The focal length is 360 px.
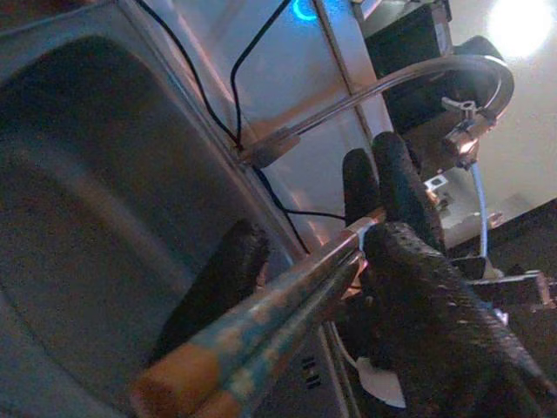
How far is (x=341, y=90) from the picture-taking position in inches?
19.92

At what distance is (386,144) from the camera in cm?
16.9

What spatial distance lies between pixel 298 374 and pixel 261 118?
1.196ft

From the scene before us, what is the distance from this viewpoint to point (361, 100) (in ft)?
1.50

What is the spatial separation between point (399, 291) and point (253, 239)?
1.63 inches

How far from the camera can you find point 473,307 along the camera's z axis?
2.55 inches

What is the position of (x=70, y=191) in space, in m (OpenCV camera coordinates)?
(-0.236, -0.020, 0.394)

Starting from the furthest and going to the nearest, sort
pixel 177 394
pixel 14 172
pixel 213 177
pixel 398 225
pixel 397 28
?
pixel 397 28 → pixel 213 177 → pixel 14 172 → pixel 398 225 → pixel 177 394

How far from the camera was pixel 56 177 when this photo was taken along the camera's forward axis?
0.38 metres

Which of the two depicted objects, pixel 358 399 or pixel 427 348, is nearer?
pixel 427 348

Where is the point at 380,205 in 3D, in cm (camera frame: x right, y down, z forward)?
(5.1, -0.2, 17.6)

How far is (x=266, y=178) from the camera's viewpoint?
1.929 ft

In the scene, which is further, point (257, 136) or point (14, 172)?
point (257, 136)

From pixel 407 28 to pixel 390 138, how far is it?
488 millimetres

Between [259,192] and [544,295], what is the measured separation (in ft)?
1.35

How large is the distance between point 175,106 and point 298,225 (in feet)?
1.10

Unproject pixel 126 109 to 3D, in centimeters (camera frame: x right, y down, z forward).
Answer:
(-16.5, -10.7, 37.5)

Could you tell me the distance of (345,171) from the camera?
193mm

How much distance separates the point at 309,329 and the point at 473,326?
0.103 ft

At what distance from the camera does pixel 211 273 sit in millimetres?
89

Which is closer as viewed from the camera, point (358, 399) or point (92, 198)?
point (92, 198)

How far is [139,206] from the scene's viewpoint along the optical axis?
1.497 ft

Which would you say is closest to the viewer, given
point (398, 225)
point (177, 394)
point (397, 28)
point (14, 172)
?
point (177, 394)
